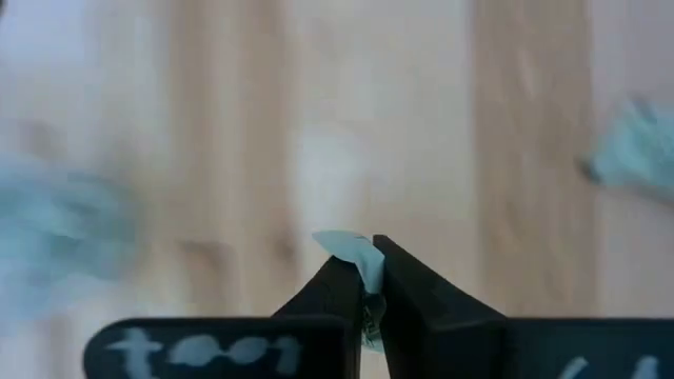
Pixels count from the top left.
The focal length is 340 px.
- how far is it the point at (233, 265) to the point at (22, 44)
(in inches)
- 8.4 inches
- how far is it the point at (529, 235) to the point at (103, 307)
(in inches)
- 9.9 inches
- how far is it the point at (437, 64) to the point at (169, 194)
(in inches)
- 6.4 inches
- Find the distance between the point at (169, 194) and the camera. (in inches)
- 7.8 inches
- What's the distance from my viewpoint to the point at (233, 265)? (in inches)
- 7.4 inches
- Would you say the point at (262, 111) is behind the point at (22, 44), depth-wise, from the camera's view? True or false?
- false
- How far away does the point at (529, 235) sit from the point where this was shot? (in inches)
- 5.7 inches
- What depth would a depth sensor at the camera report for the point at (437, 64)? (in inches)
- 6.0 inches
